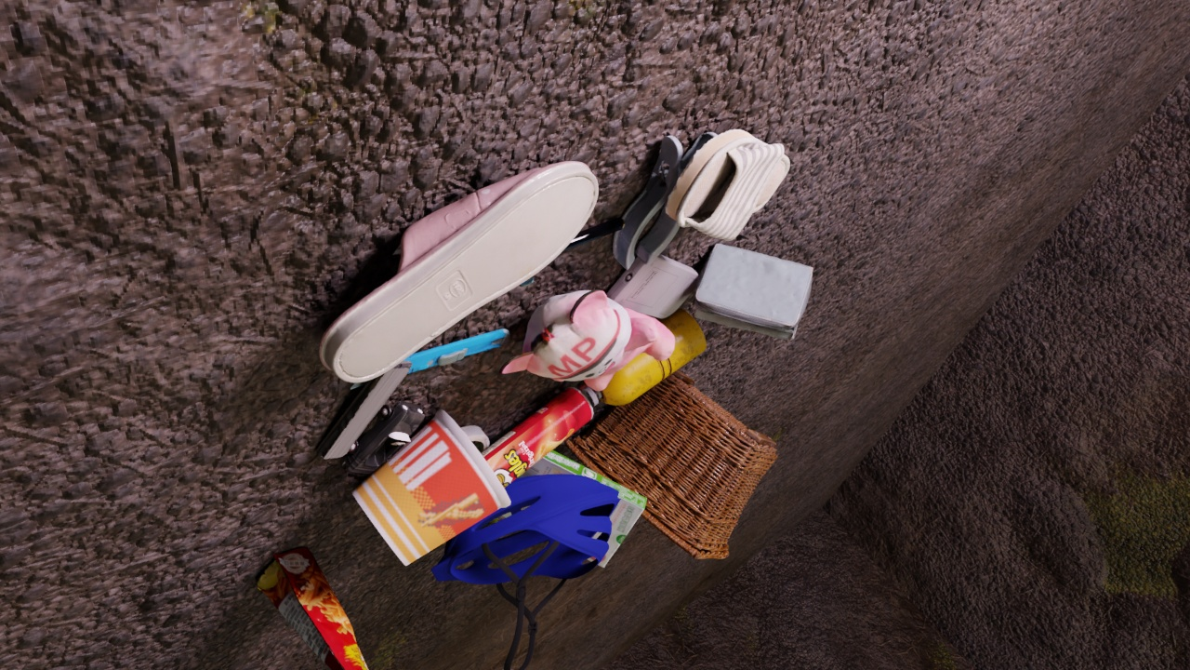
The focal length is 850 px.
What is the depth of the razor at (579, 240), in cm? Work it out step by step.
Opposite edges: (520, 284), (623, 221)
True size parallel to the image plane ≈ 11.7 cm
Size in the image = √((623 − 520)² + (284 − 221)²) = 121 px
Distance from the camera = focal length × true size ÷ size in the image = 850 × 11.7 ÷ 121 = 82.2 cm
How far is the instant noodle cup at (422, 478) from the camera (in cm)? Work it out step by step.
Opposite edges: (378, 532), (483, 455)
True size parallel to the image plane ≈ 13.5 cm
Size in the image = √((483 − 378)² + (532 − 455)²) = 130 px
Distance from the camera = focal length × true size ÷ size in the image = 850 × 13.5 ÷ 130 = 88.3 cm
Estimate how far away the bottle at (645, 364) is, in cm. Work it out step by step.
Opposite edges: (601, 397), (701, 328)
True size parallel to the image plane ≈ 15.4 cm
Size in the image = √((701 − 601)² + (397 − 328)²) = 121 px
Distance from the camera = focal length × true size ÷ size in the image = 850 × 15.4 ÷ 121 = 108.2 cm
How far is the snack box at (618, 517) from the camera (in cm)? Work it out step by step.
Opposite edges: (547, 453), (621, 545)
True size parallel to the image plane ≈ 15.7 cm
Size in the image = √((621 − 547)² + (545 − 453)²) = 118 px
Distance from the camera = focal length × true size ÷ size in the image = 850 × 15.7 ÷ 118 = 113.1 cm
